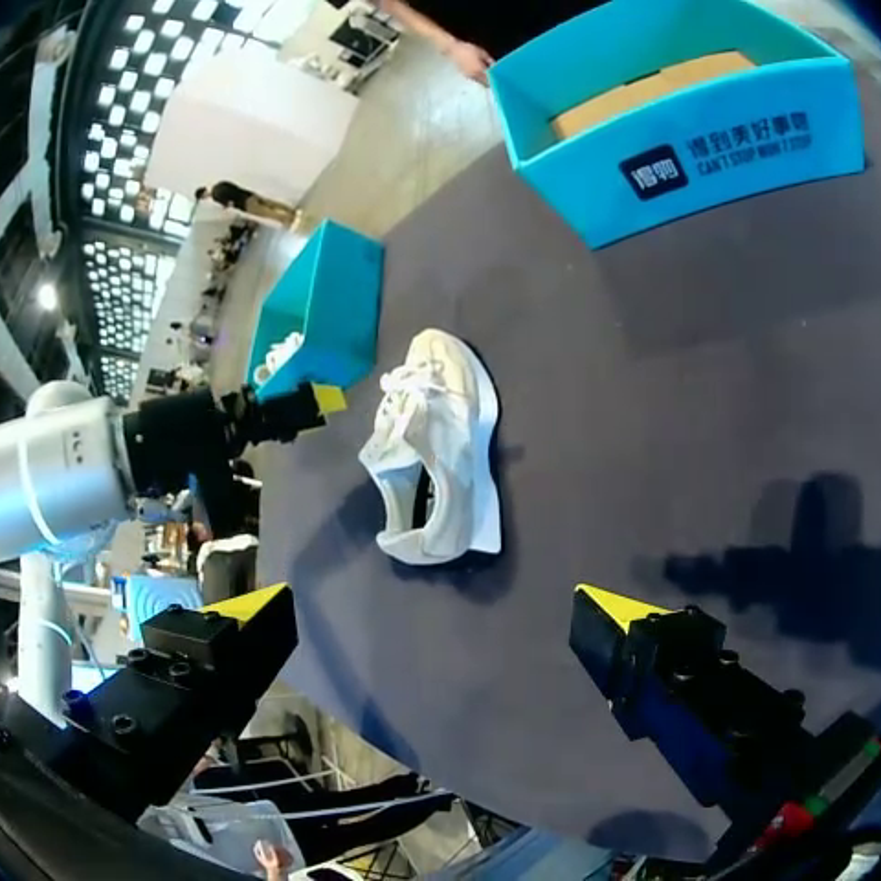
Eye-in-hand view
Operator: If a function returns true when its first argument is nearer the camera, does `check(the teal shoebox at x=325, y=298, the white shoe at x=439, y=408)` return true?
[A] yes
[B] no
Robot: B
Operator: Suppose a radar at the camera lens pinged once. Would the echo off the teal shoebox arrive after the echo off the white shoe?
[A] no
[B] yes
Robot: B
